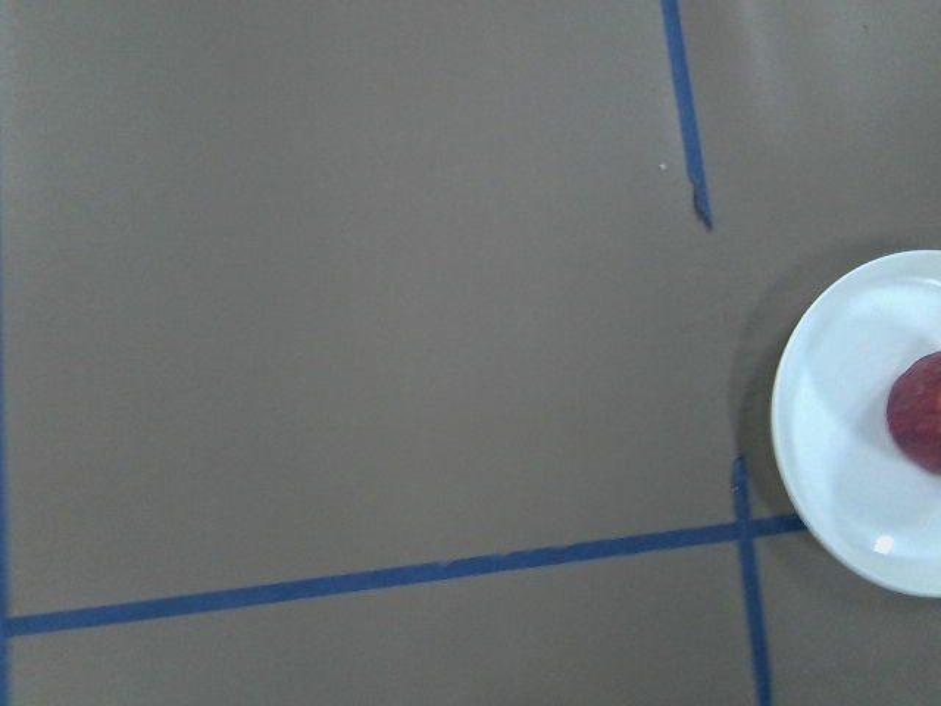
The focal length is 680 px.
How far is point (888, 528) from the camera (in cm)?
38.9
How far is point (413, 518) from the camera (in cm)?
38.1
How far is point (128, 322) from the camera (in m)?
0.385
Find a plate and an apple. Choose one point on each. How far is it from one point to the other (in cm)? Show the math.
Plate: pixel (871, 506), depth ≈ 38.9 cm
Apple: pixel (913, 411), depth ≈ 37.8 cm
Offset in the image plane ≈ 5.8 cm
Depth offset = 38.9 − 37.8 = 1.1 cm
Straight-line distance = √(offset in the image plane² + depth offset²) = √(5.8² + 1.1²) = 5.9 cm
